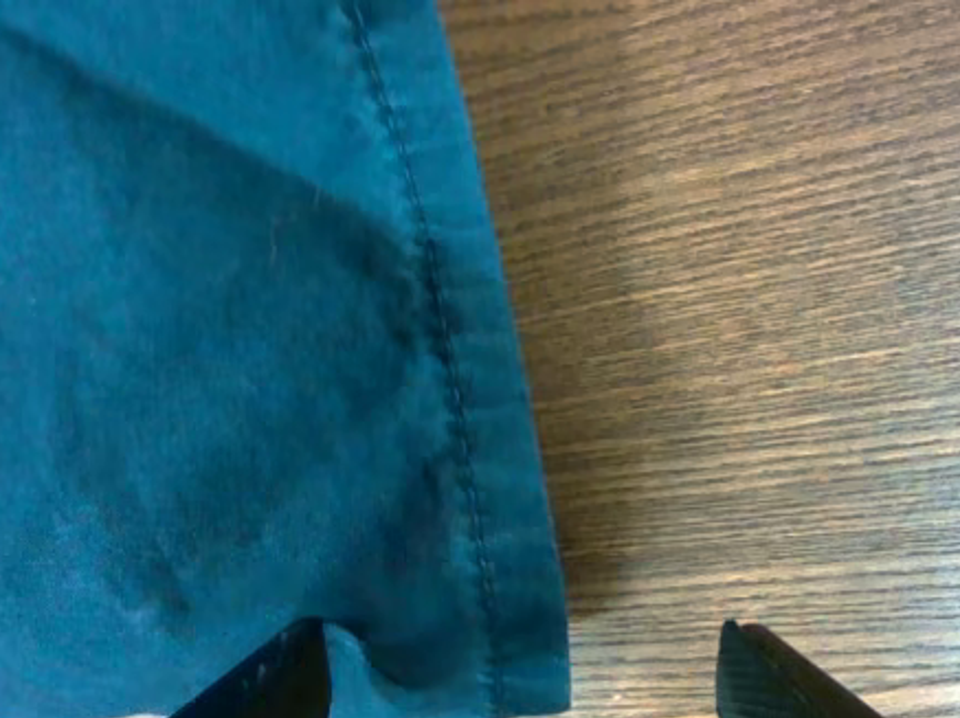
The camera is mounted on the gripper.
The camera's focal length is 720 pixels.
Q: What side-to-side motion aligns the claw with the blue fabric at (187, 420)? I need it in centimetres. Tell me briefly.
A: 5.4 centimeters left, more or less.
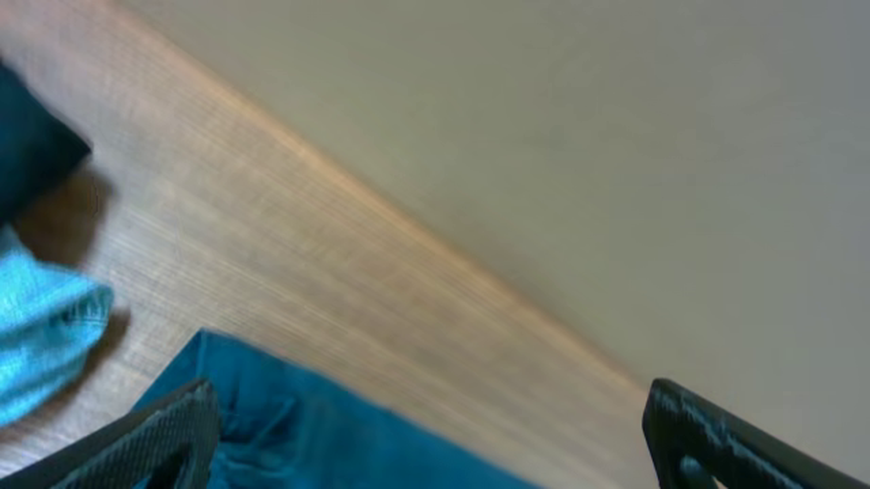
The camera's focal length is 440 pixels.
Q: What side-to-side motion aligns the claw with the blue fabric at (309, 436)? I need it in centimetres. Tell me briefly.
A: 6.6 centimeters left, more or less.
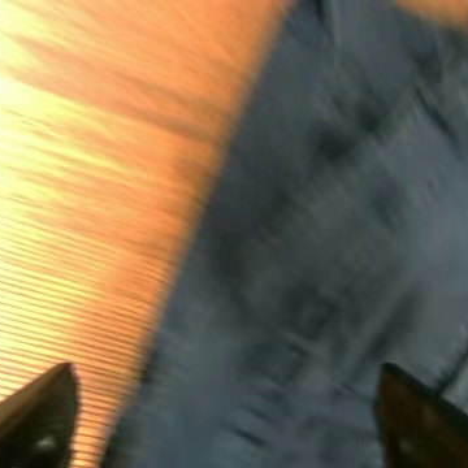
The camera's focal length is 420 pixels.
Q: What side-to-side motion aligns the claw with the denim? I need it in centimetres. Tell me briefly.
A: 7.7 centimeters right, more or less.
